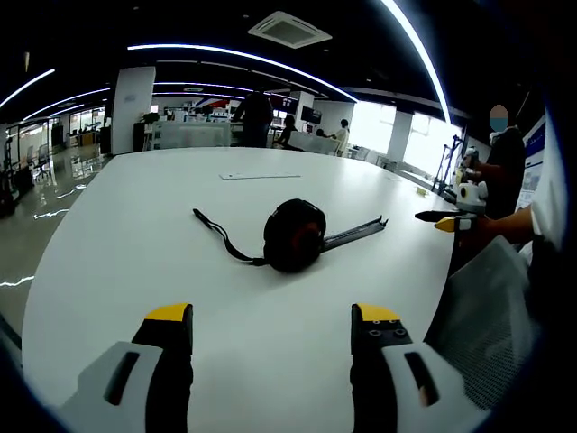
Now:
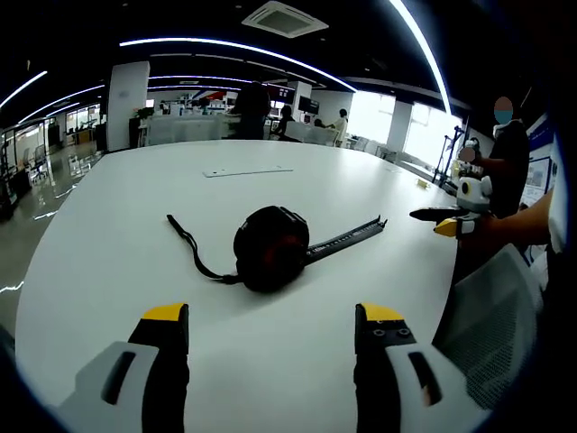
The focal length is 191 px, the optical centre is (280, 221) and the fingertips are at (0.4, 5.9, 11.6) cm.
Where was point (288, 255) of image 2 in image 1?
[309, 241]
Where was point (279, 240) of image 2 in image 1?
[304, 226]
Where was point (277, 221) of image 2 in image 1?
[303, 210]
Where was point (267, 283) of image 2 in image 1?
[291, 265]
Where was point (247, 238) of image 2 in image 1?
[277, 224]
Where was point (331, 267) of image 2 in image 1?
[339, 258]
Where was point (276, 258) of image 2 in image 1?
[300, 243]
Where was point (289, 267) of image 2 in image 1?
[308, 252]
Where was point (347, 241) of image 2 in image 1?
[354, 235]
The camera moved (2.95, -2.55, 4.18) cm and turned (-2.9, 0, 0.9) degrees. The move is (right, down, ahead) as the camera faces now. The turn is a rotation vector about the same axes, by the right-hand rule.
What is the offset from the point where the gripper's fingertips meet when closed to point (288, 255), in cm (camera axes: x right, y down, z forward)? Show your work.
Match in image 1: (309, 241)
Lens distortion: small
Corrected for the turn = (309, 241) rotated by (2.9, 0, -0.9) degrees = (309, 231)
Disparity in y = 231 − 255 = -24 px
Pixels from centre = 231 − 221 = 10 px
Depth = (focal length × move down − pixels from centre × move ahead) ÷ disparity = (191 × (-2.55) − 10 × 4.18) ÷ (-24) = (-487.05 − 41.8) ÷ (-24) = -528.85 ÷ (-24) = 22.0 cm
Right of the camera = (x − centre x) × depth ÷ focal length = (288 − 280) × 22.0 ÷ 191 = 0.9 cm
Down from the camera = (y − centre y) × depth ÷ focal length = (255 − 221) × 22.0 ÷ 191 = 3.9 cm
Offset = (right, down, depth) − fingertips = (0.9, 3.9, 22.0) − (0.4, 5.9, 11.6) = (0.5, -2.0, 10.4) cm
Between the fingers? no
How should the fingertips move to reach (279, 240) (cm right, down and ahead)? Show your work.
Match in image 1: (304, 226)
Lens distortion: small
Corrected for the turn = (304, 226) rotated by (2.9, 0, -0.9) degrees = (304, 216)
Disparity in x = 304 − 279 = 25 px
Pixels from centre = 304 − 280 = 24 px
Depth = (focal length × move right − pixels from centre × move ahead) ÷ disparity = (191 × 2.95 − 24 × 4.18) ÷ 25 = (563.45 − 100.32) ÷ 25 = 463.13 ÷ 25 = 18.5 cm
Right of the camera = (x − centre x) × depth ÷ focal length = (279 − 280) × 18.5 ÷ 191 = -0.1 cm
Down from the camera = (y − centre y) × depth ÷ focal length = (240 − 221) × 18.5 ÷ 191 = 1.8 cm
Offset = (right, down, depth) − fingertips = (-0.1, 1.8, 18.5) − (0.4, 5.9, 11.6) = (-0.5, -4.1, 6.9) cm
Between the fingers? no
